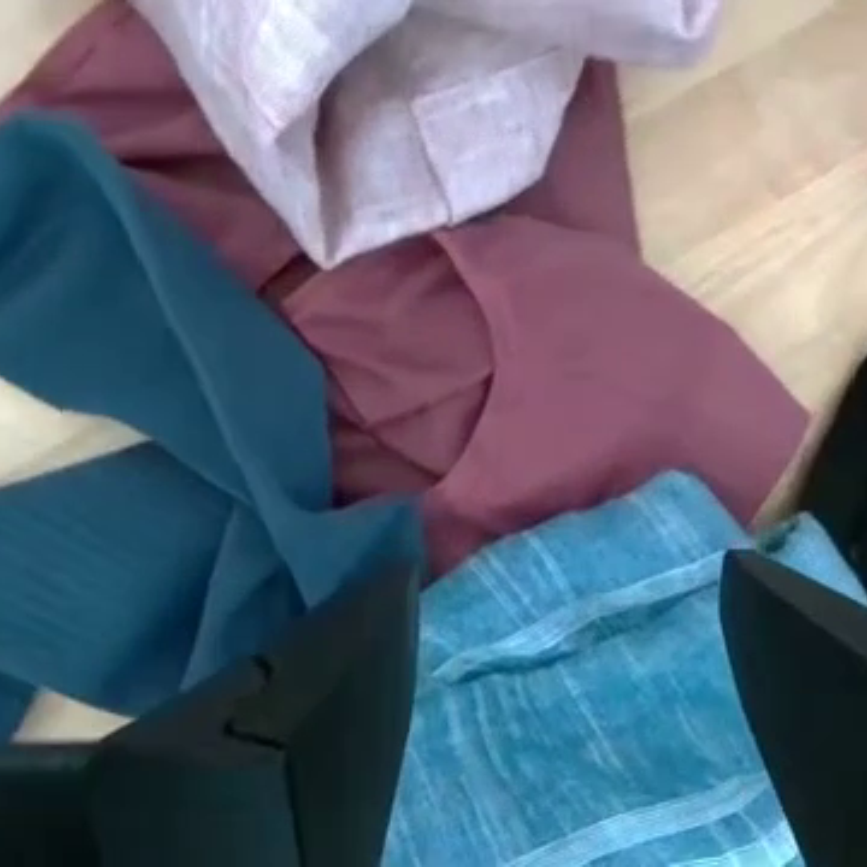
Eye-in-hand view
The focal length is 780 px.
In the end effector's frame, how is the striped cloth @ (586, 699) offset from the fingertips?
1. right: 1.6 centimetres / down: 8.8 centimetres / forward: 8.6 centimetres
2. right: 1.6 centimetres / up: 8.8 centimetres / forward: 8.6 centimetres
1
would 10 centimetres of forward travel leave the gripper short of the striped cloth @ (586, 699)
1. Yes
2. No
2
